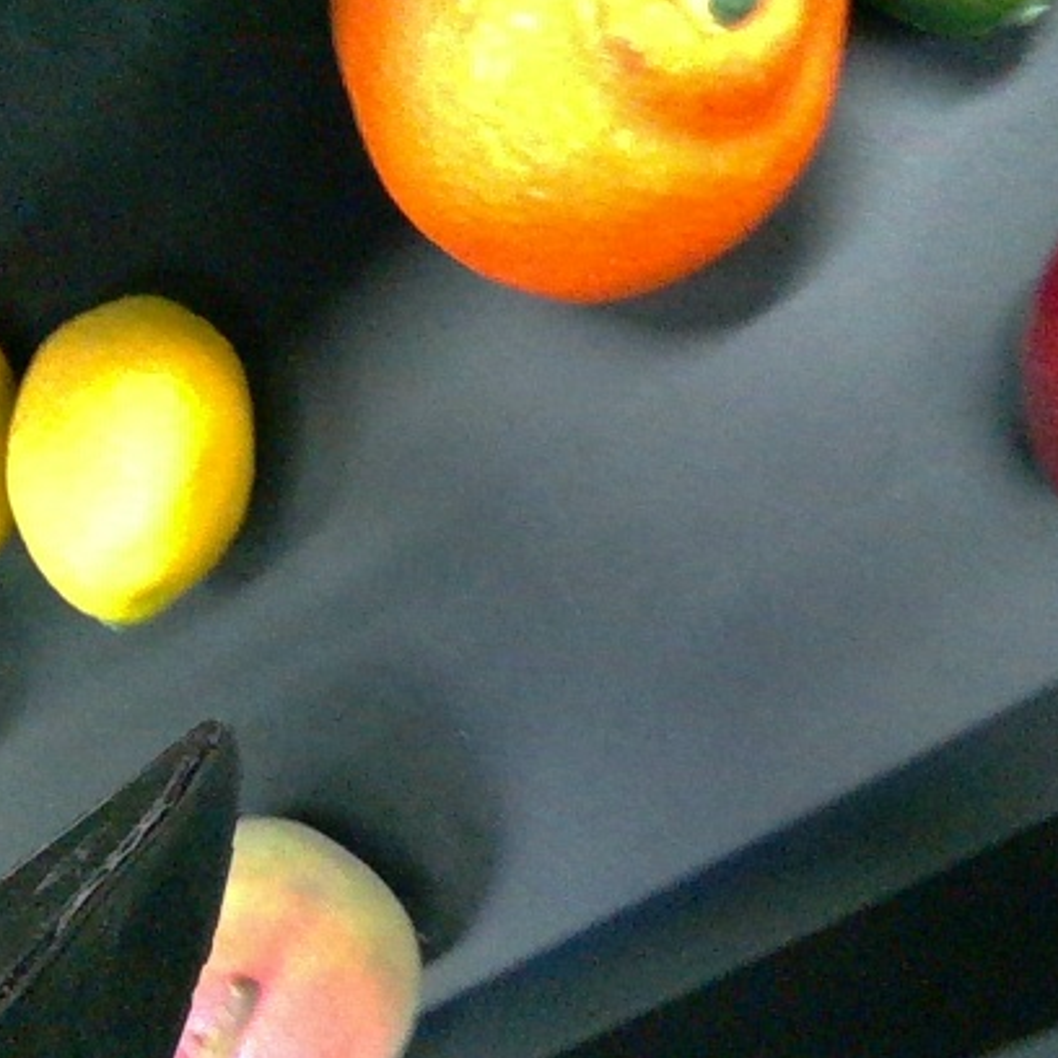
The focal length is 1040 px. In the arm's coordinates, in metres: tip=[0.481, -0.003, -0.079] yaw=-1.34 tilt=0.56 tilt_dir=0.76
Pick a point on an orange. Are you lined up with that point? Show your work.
Orange: pixel (595, 81)
Where the gripper would land: (793, 600)
Gap right in the image ~ -0.023 m
Gap up in the image ~ 0.089 m
Image right, in the arm's axes = (cos(yaw), sin(yaw)) = (cos(-1.34), sin(-1.34)) = (0.229, -0.973)
Image up, in the arm's axes = (-sin(yaw), cos(yaw)) = (0.973, 0.229)
Move = gap right * image right + gap up * image up = -0.023 * (0.229, -0.973) + 0.089 * (0.973, 0.229) = (0.081, 0.043) m
Goal = tip + move = (0.481, -0.003) + (0.081, 0.043) = (0.562, 0.040) m
Distance to move = sqrt(0.081**2 + 0.043**2) = 0.092 m
Lined up (within 0.02 m)? 0.092 >= 0.02, so no
